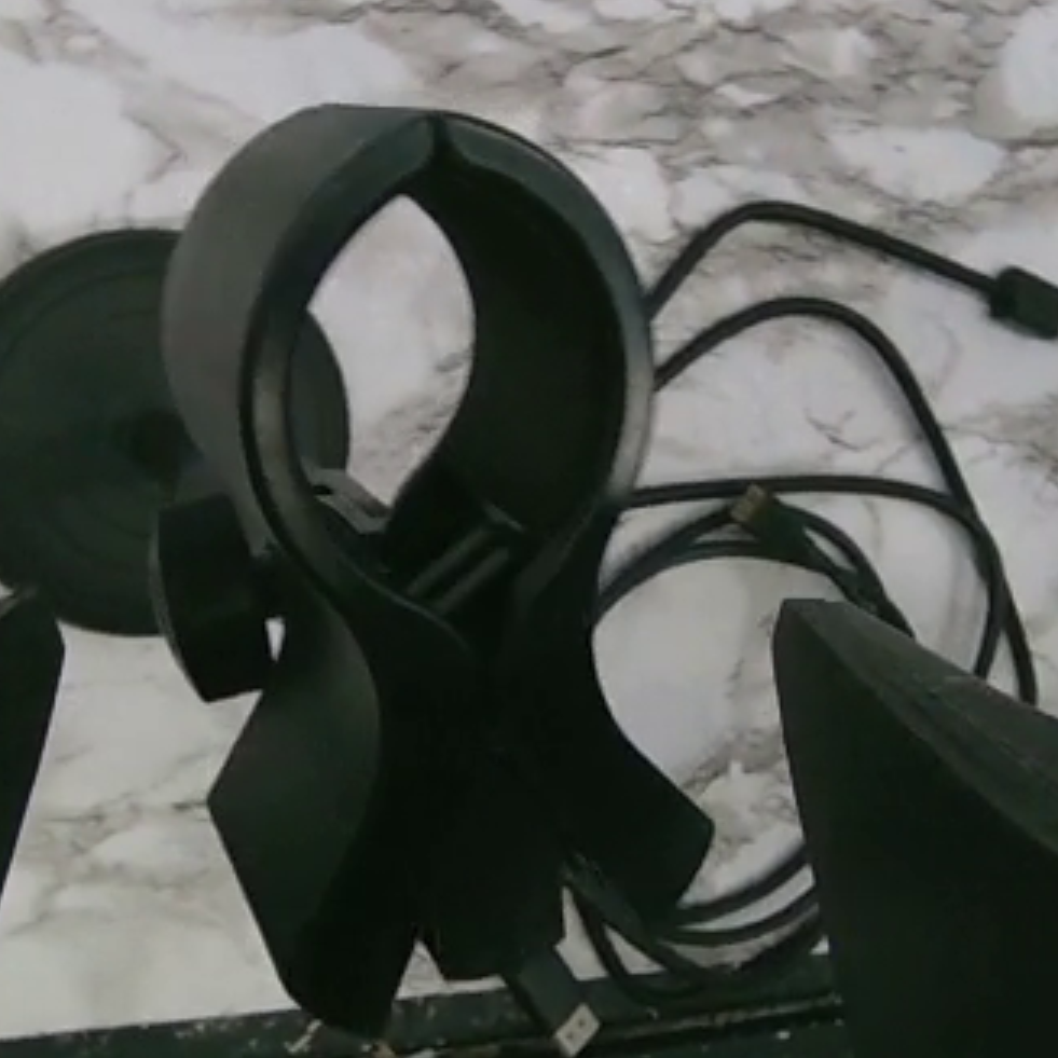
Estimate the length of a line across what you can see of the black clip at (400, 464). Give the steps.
Real size ≈ 9.4 cm
Endpoints: (356, 109), (466, 979)
Size in the image = √((466 − 356)² + (979 − 109)²) = 877 px
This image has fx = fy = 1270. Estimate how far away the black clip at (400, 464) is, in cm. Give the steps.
Distance = focal length × real size / size in the image = 1270 × 9.4 / 877 = 13.6 cm
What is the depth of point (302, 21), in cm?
34.9
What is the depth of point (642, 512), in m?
0.411
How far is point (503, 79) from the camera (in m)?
0.374
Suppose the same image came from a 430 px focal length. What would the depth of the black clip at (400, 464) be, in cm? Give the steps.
Distance = focal length × real size / size in the image = 430 × 9.4 / 877 = 4.6 cm
